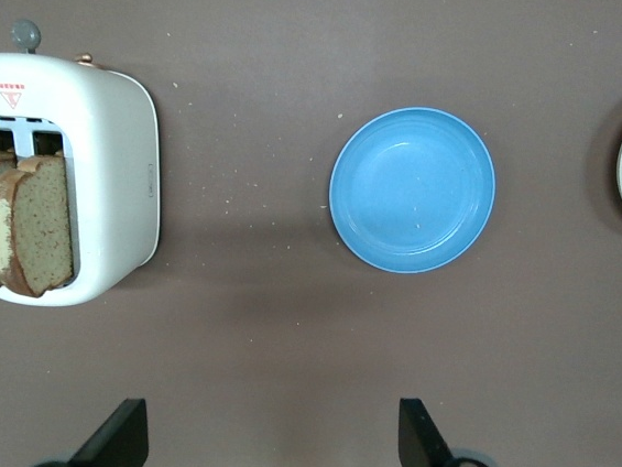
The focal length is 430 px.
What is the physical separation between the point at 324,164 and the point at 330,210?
0.058 m

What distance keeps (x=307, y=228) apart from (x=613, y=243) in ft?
1.302

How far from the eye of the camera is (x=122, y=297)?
0.554 metres

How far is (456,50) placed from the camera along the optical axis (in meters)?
0.497

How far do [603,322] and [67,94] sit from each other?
684 millimetres

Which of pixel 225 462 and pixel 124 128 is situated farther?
pixel 225 462

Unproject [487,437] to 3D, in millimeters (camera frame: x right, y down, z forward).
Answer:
(259, 301, 621)

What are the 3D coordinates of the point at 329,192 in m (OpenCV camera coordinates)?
(0.023, -0.051, 0.530)

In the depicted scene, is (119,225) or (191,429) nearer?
(119,225)

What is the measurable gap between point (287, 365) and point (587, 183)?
45.1 cm

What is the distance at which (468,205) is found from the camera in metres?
0.530

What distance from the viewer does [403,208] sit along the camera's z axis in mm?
533

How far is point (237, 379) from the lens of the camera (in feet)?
1.927

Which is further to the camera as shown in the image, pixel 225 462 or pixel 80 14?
pixel 225 462

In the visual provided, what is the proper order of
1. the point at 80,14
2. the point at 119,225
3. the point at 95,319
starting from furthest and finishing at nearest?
the point at 95,319
the point at 80,14
the point at 119,225

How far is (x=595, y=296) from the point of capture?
572mm

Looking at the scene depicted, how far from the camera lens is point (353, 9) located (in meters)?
0.484

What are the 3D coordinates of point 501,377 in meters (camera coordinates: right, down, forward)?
(0.268, 0.202, 0.598)

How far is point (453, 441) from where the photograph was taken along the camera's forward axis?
621 mm

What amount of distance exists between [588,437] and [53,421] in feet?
2.570

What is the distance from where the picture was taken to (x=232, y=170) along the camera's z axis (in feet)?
1.707

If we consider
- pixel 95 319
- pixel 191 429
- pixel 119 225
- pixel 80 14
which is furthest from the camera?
pixel 191 429

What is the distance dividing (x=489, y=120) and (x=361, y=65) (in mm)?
166
